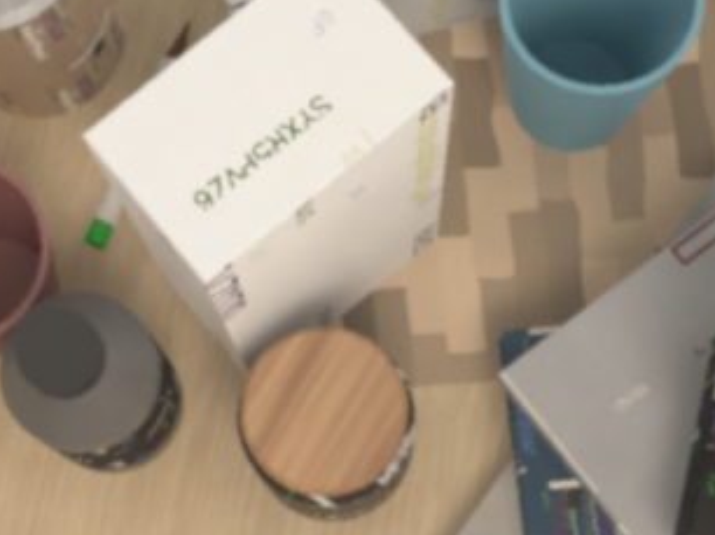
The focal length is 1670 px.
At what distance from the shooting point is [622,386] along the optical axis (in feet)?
2.136

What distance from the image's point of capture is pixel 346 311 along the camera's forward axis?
69.9 centimetres

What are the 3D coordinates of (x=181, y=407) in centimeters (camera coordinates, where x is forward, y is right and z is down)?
(68.4, -7.2, 5.8)

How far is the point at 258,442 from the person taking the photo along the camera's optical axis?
1.935 feet

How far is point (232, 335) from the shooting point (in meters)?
0.587

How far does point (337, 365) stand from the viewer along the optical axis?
596 millimetres

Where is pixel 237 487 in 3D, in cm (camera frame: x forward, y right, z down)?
(68.3, -4.9, 9.0)

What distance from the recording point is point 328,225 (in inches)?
21.78

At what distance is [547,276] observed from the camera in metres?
0.701

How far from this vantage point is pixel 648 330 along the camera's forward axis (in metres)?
0.656

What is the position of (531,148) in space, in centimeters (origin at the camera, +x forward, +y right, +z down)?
(71.3, 7.3, -5.0)

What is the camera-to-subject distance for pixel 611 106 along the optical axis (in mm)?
629
